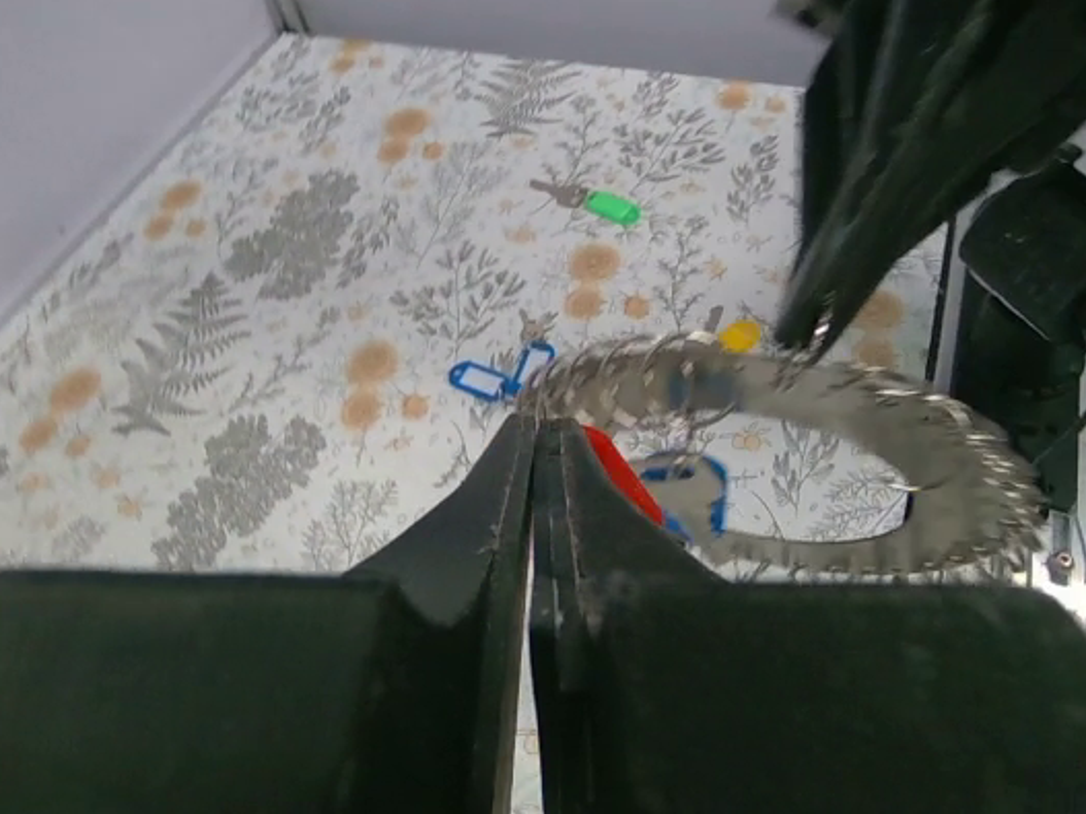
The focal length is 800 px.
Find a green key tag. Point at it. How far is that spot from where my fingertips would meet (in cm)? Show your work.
Where the fingertips would meet: at (530, 434), depth ≈ 14.9 cm
Green key tag: at (621, 211), depth ≈ 64.1 cm
Forward = object depth − fingertip depth = 64.1 − 14.9 = 49.2 cm
Right of the fingertips ≈ 6.0 cm
Down from the fingertips ≈ -11.7 cm
Straight-line distance = √(forward² + right² + down²) = √(49.2² + 6.0² + (-11.7)²) = 50.9 cm
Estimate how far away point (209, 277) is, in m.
0.666
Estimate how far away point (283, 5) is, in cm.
91.0
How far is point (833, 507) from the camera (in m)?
0.468
